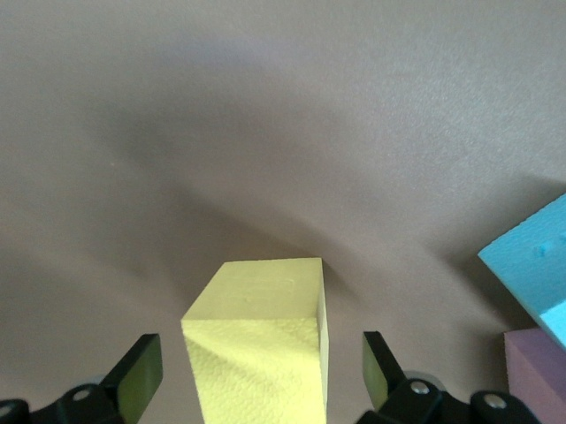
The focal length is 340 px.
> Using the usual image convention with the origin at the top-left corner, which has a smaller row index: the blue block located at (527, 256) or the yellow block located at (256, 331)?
the blue block
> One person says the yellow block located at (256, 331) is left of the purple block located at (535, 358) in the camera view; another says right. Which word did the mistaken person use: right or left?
right
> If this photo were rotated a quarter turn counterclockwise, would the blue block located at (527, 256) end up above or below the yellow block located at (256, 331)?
above
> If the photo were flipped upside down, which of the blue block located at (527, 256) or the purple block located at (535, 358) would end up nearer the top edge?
the purple block
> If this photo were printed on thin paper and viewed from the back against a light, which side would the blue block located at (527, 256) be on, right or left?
left
